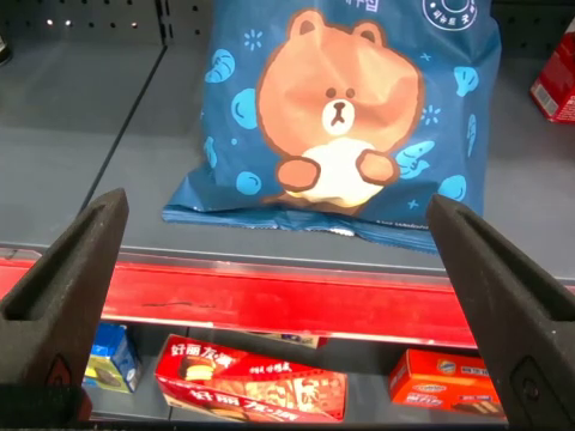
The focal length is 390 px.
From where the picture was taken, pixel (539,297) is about nine centimetres away.
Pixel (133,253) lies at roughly twenty-two centimetres from the camera.
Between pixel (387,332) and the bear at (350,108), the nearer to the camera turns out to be the bear at (350,108).
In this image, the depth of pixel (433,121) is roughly eighteen centimetres.
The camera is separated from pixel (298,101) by eighteen centimetres.
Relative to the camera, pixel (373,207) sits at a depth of twenty centimetres.
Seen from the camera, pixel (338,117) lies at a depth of eighteen centimetres.
